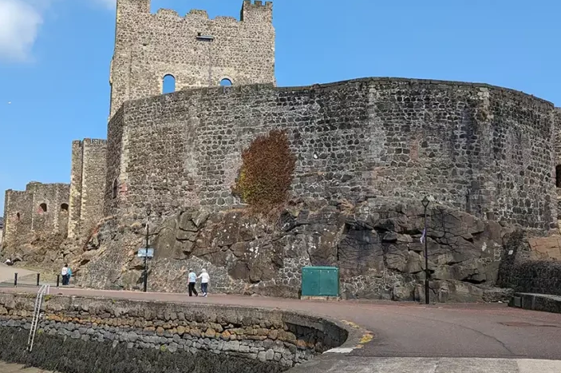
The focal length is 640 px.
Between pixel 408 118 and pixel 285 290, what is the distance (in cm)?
757

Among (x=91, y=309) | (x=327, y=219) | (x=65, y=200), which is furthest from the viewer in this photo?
(x=65, y=200)

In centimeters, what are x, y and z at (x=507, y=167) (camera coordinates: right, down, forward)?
(836, -71, 2347)

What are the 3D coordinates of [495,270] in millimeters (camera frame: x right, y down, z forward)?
(7261, 2831, 21570)

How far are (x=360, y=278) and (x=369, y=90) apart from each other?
6856mm

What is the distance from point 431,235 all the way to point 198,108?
10.7 m

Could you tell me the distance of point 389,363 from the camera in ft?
26.2

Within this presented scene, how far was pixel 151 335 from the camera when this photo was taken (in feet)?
54.8

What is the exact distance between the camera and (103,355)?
17.5 meters

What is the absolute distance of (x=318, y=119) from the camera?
940 inches

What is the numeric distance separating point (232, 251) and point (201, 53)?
2059 centimetres

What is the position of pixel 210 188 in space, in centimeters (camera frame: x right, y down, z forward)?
(-279, 6, 2539)

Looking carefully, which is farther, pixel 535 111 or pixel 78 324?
pixel 535 111

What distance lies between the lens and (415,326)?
1272 centimetres

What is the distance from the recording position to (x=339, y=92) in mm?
23708

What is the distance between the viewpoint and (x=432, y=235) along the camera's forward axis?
71.3ft

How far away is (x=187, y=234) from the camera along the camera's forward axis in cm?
2479

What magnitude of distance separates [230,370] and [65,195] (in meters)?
40.9

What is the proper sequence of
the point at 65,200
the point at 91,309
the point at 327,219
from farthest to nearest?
the point at 65,200
the point at 327,219
the point at 91,309

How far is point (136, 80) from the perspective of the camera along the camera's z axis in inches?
1553

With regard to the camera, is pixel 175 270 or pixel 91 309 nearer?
pixel 91 309

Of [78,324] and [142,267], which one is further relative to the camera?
[142,267]

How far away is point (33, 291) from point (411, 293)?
13.1 metres
